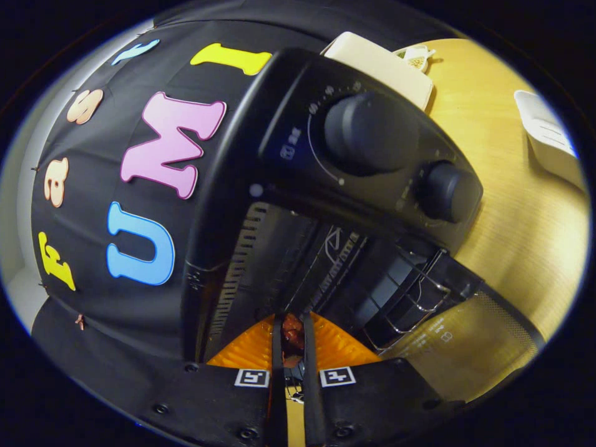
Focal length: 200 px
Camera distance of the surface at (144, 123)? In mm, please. Around 459 mm
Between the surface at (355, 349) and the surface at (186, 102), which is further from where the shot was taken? The surface at (186, 102)
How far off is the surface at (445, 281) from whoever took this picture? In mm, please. Around 127 mm
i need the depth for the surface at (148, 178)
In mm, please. Around 530 mm
